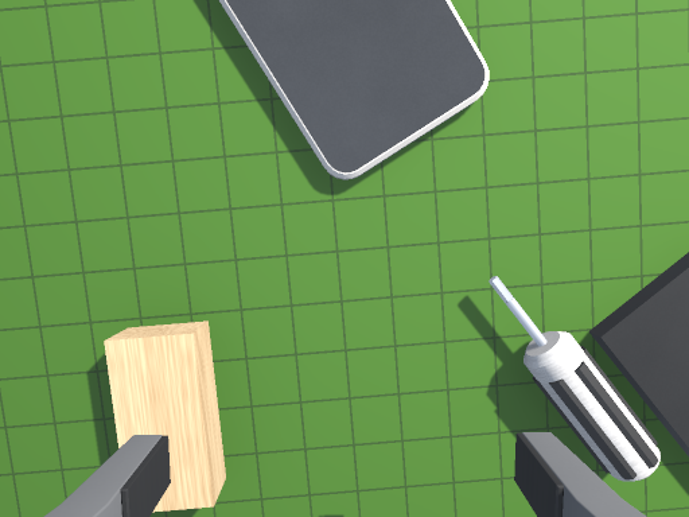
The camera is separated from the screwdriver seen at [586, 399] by 16.3 cm.
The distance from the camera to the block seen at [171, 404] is 16.3 cm.
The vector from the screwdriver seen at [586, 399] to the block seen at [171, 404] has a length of 14.6 cm.
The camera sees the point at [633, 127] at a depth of 17.4 cm.
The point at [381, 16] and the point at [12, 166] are 14.6 cm apart.
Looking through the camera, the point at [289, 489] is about 18.7 cm away.
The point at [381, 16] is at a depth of 16.1 cm.
